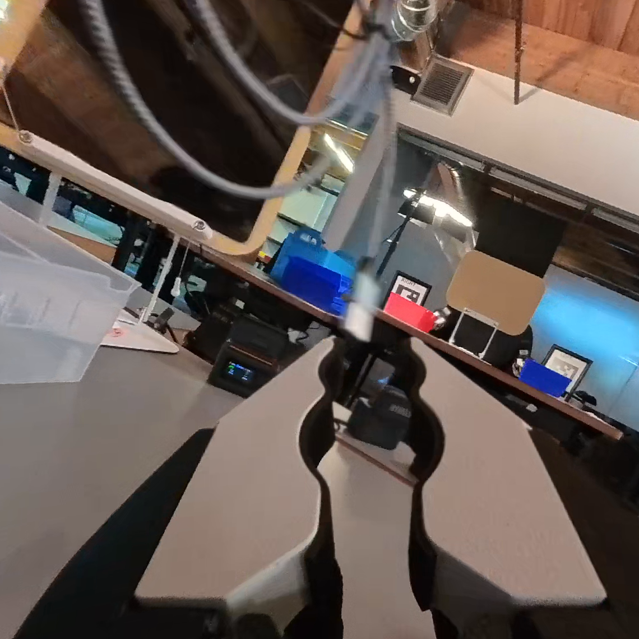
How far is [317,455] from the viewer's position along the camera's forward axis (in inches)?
3.90

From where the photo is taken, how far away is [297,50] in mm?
674

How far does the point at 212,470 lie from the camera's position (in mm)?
85

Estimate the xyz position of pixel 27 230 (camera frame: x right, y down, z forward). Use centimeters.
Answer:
(-26.9, -7.5, 47.9)

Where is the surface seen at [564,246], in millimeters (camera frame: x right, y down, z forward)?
(2074, -575, 3683)

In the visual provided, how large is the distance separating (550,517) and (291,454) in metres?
0.048

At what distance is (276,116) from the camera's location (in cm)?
65.5

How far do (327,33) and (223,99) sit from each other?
0.589 feet

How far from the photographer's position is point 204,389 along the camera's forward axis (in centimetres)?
54.8

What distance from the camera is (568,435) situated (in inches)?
60.85

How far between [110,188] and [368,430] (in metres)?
0.428

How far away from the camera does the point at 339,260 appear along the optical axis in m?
2.451

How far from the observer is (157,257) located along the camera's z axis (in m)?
2.485

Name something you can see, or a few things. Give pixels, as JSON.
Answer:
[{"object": "grey braided usb-c cable", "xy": [142, 111]}]
